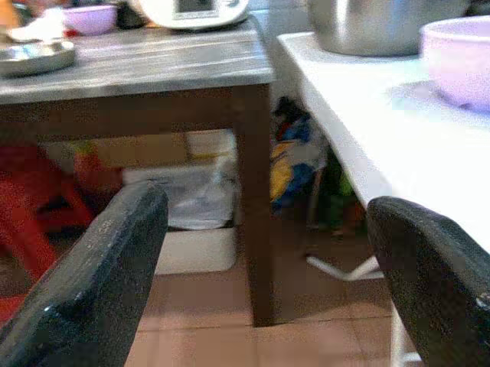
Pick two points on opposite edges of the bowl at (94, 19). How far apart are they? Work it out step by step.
True size ≈ 13.3 cm
Endpoints: (65, 22), (115, 18)
Size in pixels = √((115 - 65)² + (22 - 18)²) = 50 px
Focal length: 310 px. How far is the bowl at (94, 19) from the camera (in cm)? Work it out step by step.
Distance = focal length × true size / size in pixels = 310 × 13.3 / 50 = 82.5 cm
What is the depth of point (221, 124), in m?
0.506
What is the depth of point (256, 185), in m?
0.581
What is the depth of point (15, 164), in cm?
81.5
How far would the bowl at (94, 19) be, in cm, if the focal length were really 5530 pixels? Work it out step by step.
Distance = focal length × true size / size in pixels = 5530 × 13.3 / 50 = 1471.0 cm
